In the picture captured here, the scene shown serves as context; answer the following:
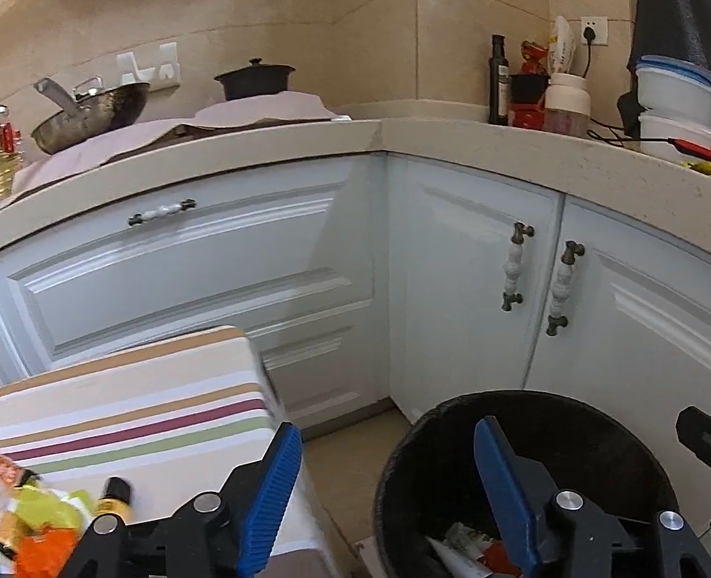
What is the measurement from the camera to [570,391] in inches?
15.56

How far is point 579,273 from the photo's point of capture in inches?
14.19

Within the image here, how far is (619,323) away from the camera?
0.321 meters

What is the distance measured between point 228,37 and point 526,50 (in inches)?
32.79

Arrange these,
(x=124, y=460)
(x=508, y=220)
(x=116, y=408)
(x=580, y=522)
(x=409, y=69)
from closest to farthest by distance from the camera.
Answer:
(x=580, y=522), (x=124, y=460), (x=116, y=408), (x=508, y=220), (x=409, y=69)

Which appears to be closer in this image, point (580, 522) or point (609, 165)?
point (580, 522)

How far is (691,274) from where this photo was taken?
0.231m

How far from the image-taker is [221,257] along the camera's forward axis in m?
0.633

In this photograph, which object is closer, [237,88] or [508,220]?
[508,220]

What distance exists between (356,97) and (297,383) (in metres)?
0.792

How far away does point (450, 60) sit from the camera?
0.707 metres

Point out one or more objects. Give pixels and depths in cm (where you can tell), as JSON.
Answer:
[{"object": "yellow label", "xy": [113, 504], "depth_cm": 15.2}, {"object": "striped tablecloth", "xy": [153, 408], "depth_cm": 25.2}, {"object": "yellow-green wrapper", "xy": [47, 508]}, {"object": "orange crumpled wrapper", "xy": [41, 560]}]

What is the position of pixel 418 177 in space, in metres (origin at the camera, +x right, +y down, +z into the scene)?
(0.106, -0.194, 0.613)

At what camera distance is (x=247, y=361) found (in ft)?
0.994

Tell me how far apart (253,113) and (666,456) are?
82.3cm

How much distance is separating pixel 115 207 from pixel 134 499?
0.497 metres

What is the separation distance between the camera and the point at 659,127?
44.1cm

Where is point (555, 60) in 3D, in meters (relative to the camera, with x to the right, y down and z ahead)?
(0.474, -0.598, 0.700)
